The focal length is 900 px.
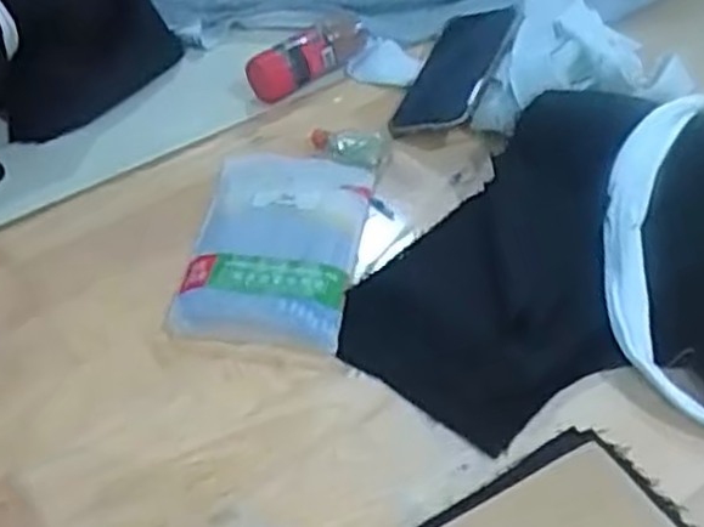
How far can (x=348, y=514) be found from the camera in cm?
49.2

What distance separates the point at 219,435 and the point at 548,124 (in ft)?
1.038

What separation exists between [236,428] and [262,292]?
9.6 cm

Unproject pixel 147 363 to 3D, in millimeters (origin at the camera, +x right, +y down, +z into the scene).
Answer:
(-131, 64, 577)

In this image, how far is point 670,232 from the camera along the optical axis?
21.82 inches

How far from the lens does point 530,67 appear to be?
0.694 metres

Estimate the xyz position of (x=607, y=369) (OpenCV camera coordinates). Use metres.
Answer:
(0.152, 0.063, 0.538)

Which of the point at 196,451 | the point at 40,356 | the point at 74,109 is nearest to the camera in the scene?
the point at 196,451

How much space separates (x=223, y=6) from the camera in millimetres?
840

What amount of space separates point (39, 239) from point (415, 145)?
0.956 feet

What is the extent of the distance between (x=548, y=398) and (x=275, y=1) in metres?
0.480

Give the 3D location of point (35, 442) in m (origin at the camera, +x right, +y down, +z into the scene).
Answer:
(-0.188, 0.107, 0.534)

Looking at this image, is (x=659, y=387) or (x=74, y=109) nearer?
(x=659, y=387)

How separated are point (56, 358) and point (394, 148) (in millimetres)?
299

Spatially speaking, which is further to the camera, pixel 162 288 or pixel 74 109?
pixel 74 109

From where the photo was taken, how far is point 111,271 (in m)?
0.632

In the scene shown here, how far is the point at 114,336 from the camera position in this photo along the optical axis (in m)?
0.591

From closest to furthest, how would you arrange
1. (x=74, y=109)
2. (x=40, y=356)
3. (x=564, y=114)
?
1. (x=40, y=356)
2. (x=564, y=114)
3. (x=74, y=109)

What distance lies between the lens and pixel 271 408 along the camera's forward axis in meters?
0.546

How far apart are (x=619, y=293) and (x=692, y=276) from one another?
0.143 feet

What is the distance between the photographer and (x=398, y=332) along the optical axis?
56.7cm

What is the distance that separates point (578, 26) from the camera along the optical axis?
68.6 centimetres

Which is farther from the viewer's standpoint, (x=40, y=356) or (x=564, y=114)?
(x=564, y=114)
